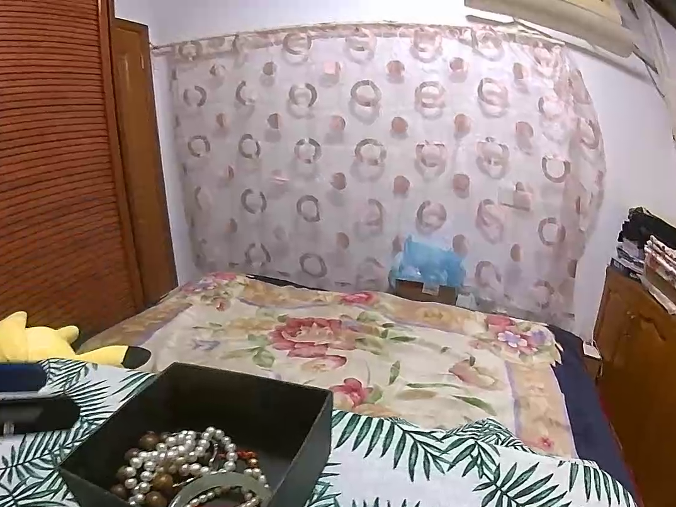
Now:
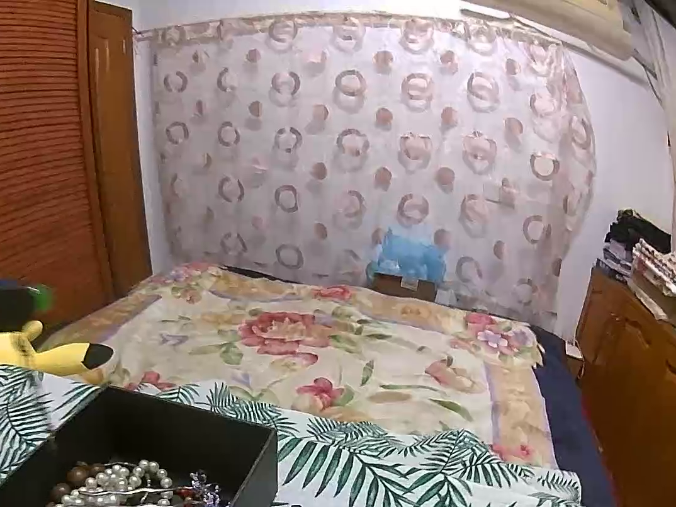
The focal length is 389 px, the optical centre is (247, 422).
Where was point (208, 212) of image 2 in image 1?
[231, 224]
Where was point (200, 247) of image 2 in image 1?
[225, 258]
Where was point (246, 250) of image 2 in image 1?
[270, 261]
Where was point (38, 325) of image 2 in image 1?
[75, 330]
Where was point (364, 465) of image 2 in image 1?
[404, 432]
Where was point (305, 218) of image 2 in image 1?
[327, 227]
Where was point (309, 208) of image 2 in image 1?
[330, 217]
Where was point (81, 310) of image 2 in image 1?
[113, 318]
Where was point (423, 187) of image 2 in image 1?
[440, 194]
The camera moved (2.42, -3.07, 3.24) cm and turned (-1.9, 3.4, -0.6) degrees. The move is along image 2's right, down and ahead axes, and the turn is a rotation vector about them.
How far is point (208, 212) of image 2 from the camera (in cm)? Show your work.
Match in image 1: (231, 224)
Lens distortion: too large to triangulate
Depth ≈ 195.9 cm
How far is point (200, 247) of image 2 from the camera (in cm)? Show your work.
Match in image 1: (225, 258)
Lens distortion: too large to triangulate
Depth ≈ 212.1 cm
